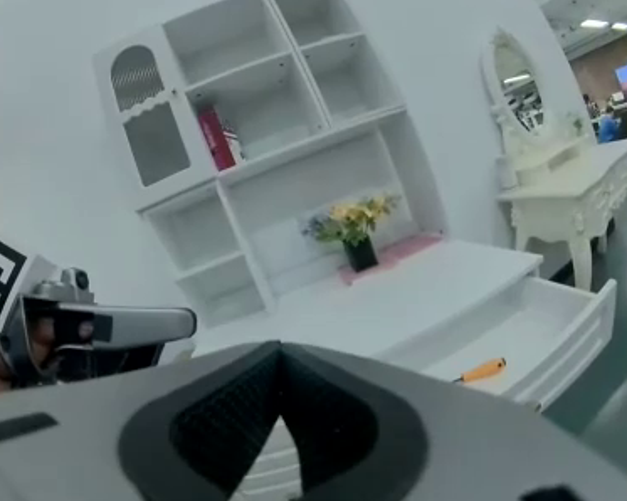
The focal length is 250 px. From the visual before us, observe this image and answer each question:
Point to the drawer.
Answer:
[565,333]

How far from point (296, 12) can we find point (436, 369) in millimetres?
1376

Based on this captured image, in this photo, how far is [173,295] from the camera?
3.365 feet

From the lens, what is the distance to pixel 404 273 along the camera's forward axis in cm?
81.3

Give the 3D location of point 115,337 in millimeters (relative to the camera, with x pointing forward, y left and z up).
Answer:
(154, 145, -69)

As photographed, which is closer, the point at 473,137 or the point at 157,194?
the point at 157,194

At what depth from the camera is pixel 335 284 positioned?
3.128ft

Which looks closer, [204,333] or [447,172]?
[204,333]

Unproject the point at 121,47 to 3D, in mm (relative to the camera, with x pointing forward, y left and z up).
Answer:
(593, 686, 725)

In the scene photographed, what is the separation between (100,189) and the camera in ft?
2.950

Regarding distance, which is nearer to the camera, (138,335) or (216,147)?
(138,335)

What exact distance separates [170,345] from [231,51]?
1.365 metres

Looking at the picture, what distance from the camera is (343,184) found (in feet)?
3.444

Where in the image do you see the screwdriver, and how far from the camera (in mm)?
(486, 370), 472 mm

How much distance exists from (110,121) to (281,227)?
76.6 cm

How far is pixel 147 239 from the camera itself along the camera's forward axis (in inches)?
38.24

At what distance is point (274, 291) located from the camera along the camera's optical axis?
1055 millimetres

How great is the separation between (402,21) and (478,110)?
0.603 meters

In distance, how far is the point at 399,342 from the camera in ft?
1.684
